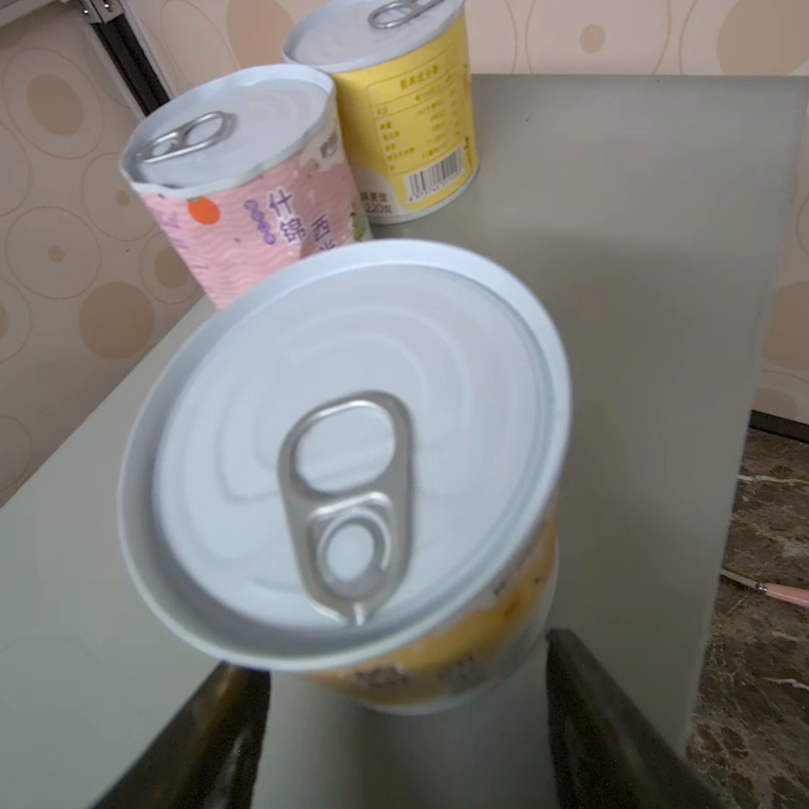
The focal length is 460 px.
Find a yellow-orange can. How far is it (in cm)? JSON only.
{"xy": [387, 39], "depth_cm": 17.3}
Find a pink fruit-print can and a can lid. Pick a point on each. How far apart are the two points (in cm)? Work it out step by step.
Pink fruit-print can: at (237, 170), depth: about 14.0 cm
Can lid: at (227, 131), depth: about 15.5 cm
Gap in the image plane: about 2.1 cm
Depth gap = 15.5 - 14.0 = 1.5 cm
Straight-line distance = sqrt(gap in the image plane^2 + depth gap^2) = sqrt(2.1^2 + 1.5^2) = 2.6 cm
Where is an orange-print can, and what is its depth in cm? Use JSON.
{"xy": [359, 406], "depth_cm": 8.0}
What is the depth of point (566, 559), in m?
0.11
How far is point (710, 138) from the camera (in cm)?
19.5
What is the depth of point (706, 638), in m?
0.10
